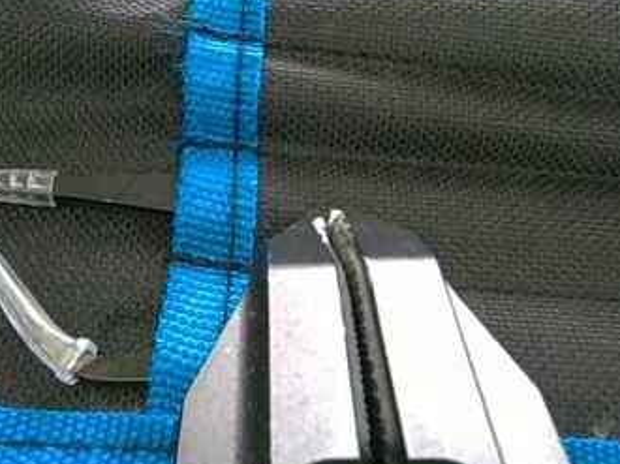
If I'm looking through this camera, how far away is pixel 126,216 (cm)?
10.8
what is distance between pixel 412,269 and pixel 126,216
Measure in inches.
2.0
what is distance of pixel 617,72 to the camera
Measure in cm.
11.6
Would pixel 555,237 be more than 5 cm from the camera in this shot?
Yes.
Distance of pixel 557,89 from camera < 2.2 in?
No.
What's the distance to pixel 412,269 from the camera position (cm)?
7.6
